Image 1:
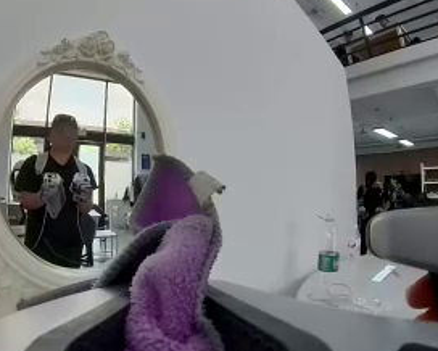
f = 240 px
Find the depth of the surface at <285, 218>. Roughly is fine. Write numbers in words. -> one thousand ninety-five millimetres
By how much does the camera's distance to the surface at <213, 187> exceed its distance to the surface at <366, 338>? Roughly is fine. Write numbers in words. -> fifty-eight millimetres
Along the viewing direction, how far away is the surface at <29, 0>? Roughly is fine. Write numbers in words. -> four hundred thirty-two millimetres
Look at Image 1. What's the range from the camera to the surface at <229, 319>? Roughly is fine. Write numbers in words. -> eighty-three millimetres
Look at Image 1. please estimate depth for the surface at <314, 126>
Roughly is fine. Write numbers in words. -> one thousand three hundred two millimetres
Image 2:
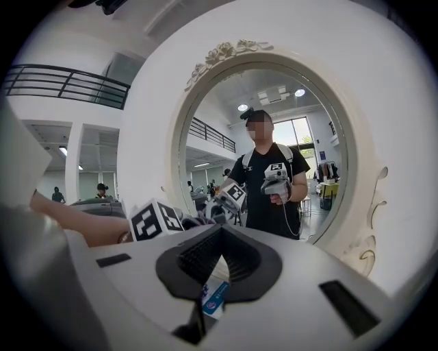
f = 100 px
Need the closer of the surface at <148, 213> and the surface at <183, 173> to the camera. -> the surface at <148, 213>
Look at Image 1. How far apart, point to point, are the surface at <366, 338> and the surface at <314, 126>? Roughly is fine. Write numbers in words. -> one thousand three hundred sixty-eight millimetres
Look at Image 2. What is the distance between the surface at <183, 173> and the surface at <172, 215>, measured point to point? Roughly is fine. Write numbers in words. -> two hundred fifteen millimetres
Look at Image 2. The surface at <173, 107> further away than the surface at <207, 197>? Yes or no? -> no
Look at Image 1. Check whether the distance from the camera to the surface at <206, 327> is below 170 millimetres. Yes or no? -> yes
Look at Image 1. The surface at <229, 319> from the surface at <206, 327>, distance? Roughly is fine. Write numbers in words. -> nine millimetres
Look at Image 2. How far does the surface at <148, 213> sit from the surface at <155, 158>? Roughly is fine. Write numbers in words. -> three hundred twenty-one millimetres
